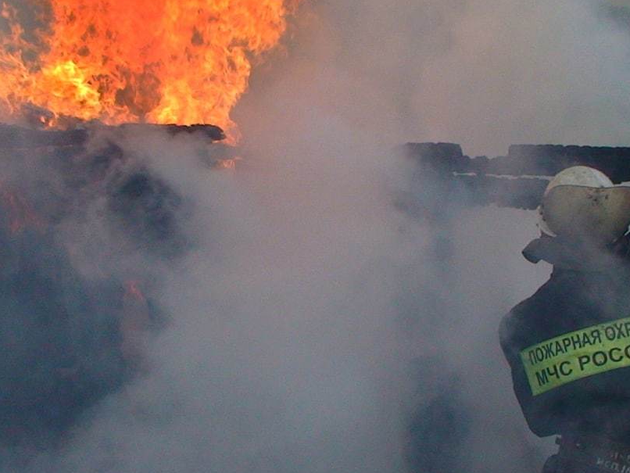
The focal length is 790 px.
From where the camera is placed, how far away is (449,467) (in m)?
5.03

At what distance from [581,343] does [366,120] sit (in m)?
8.75

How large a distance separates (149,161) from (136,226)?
1.30ft

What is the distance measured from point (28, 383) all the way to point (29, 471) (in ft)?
1.59

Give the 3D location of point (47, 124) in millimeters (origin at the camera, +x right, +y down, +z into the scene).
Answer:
(-1911, -801, 5693)

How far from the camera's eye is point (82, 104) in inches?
281

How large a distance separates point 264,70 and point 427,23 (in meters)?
2.94

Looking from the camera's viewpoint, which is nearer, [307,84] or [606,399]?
[606,399]

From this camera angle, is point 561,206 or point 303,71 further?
point 303,71

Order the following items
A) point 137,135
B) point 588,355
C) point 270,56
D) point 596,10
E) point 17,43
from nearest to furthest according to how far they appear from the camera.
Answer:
point 588,355
point 137,135
point 17,43
point 270,56
point 596,10

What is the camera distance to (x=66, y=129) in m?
4.54

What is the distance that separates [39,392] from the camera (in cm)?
468

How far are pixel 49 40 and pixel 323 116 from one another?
110 inches

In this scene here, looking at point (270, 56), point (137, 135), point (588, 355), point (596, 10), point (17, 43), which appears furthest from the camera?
point (596, 10)

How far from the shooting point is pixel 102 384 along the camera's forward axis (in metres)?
4.75

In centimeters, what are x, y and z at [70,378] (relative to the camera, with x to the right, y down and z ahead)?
(-142, 82, 470)

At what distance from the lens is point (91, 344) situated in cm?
474

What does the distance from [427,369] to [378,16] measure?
9214 millimetres

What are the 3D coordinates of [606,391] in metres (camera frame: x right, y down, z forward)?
(1.11, 0.59, 3.03)

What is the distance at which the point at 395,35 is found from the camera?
1295cm

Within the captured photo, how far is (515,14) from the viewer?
12.9 m

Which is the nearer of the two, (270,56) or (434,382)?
(434,382)

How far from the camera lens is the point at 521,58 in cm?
1256
